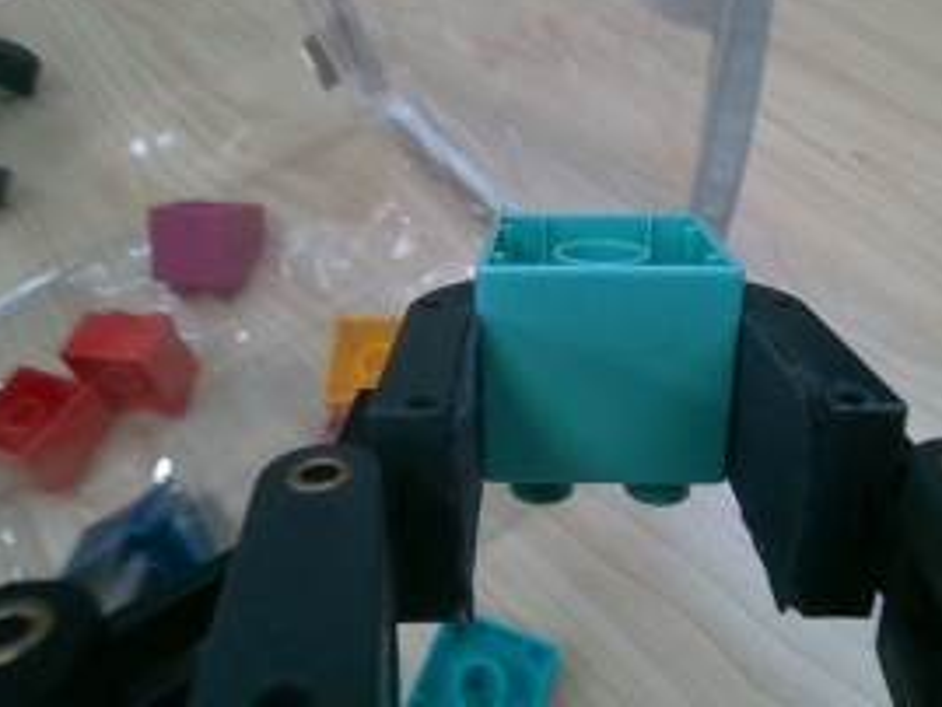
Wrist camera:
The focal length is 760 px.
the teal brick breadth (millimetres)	29
